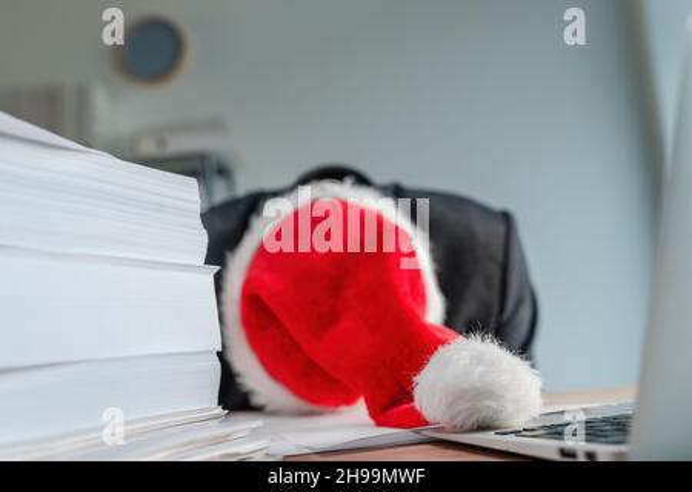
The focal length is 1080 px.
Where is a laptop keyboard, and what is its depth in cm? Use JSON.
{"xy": [589, 426], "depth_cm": 77.7}
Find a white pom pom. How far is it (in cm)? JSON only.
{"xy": [477, 386], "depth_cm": 81.2}
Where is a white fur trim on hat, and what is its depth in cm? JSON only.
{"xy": [243, 260], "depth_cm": 121.2}
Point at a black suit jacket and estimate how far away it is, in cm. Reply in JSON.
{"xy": [455, 257], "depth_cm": 159.2}
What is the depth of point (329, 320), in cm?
106.4
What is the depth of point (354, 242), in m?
1.082
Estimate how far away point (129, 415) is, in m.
0.752
